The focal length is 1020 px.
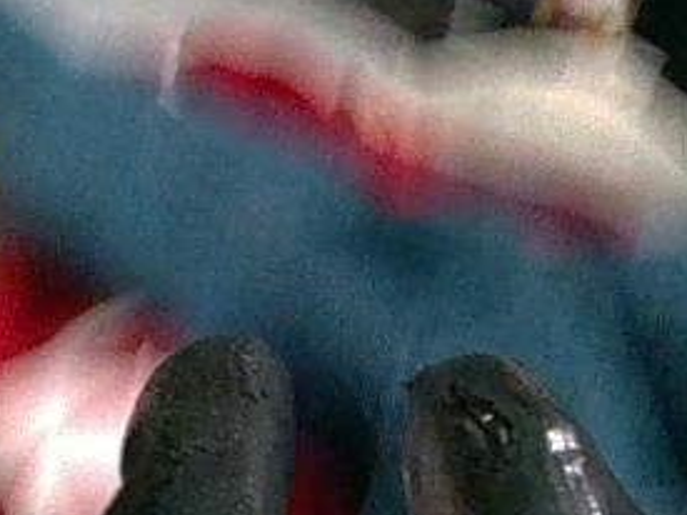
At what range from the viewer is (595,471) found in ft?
0.250

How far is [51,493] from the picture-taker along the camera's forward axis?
0.169m

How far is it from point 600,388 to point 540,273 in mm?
34

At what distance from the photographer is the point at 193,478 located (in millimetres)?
70

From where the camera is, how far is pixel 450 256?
9.11 inches

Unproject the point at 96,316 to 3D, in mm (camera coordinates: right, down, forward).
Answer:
(-54, 13, 218)

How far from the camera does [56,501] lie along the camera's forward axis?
0.168 metres

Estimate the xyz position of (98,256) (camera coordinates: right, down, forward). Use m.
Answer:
(-0.056, 0.000, 0.230)

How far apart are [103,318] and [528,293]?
0.295 ft

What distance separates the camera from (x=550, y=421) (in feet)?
0.262

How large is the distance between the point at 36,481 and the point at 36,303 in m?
0.067

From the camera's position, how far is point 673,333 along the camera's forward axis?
0.228m

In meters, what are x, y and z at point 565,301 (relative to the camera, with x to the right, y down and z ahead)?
(0.047, 0.010, 0.223)

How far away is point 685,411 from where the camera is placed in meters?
0.211

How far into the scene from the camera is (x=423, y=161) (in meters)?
0.438
